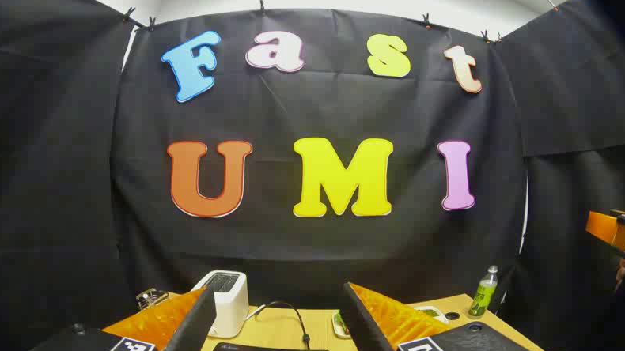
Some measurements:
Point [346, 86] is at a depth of 97 cm.
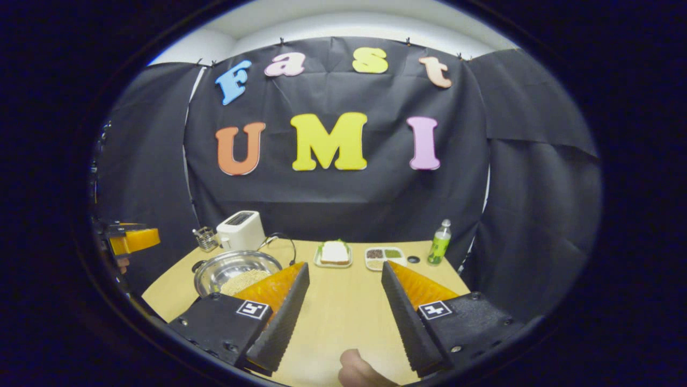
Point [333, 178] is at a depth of 87 cm.
